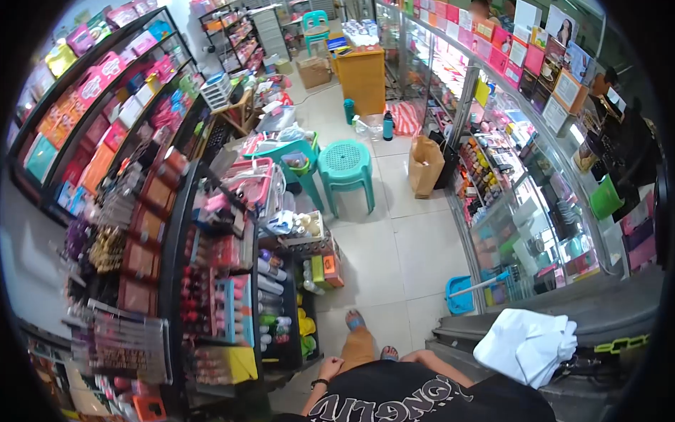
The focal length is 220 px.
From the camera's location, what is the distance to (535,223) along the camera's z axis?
28.16 inches

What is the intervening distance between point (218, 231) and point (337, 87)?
2408mm

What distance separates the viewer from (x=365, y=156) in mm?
1257

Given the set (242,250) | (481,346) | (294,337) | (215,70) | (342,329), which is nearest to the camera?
(481,346)

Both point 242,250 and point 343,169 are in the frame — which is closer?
point 242,250

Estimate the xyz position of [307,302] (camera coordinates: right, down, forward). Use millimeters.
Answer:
(-187, 572, 1282)

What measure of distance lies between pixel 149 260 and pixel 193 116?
5.818 ft

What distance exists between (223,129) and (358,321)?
2079mm

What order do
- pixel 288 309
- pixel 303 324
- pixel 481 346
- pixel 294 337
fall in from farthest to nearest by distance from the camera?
pixel 303 324 → pixel 288 309 → pixel 294 337 → pixel 481 346

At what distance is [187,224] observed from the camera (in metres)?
0.388

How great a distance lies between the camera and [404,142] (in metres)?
1.833

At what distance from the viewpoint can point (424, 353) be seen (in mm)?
512

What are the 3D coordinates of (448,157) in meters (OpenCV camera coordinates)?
(0.758, -0.367, 1.330)

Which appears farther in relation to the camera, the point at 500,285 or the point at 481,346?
the point at 500,285

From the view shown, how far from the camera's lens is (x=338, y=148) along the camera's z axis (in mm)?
1330

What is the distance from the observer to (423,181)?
1.442 metres

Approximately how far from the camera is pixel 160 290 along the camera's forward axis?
302 millimetres

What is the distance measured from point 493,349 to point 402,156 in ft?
5.301

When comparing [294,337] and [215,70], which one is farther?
[215,70]

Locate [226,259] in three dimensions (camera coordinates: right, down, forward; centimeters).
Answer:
(-31.0, 13.6, 54.9)

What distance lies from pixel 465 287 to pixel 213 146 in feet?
8.121

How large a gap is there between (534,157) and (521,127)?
0.982ft

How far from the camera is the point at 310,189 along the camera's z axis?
4.856 feet
